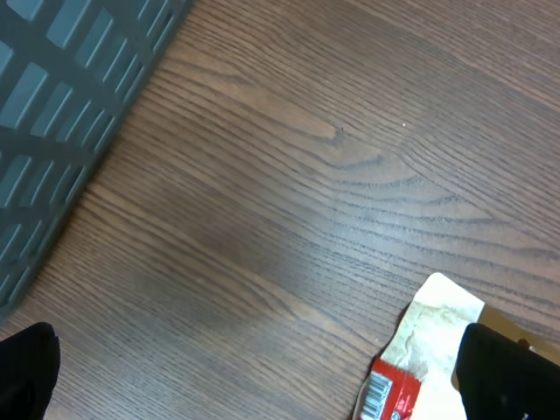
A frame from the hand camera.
The lateral move that lines the hand up with the small barcode seen at 380,384 is 9 centimeters to the right.
Viewed through the wrist-mounted camera, the small barcode seen at 380,384 is displaced vertically from the gripper's boresight by 15 centimeters down.
Looking down the gripper's axis, the fingertips are behind the small barcode seen at 380,384 by 11 centimeters.
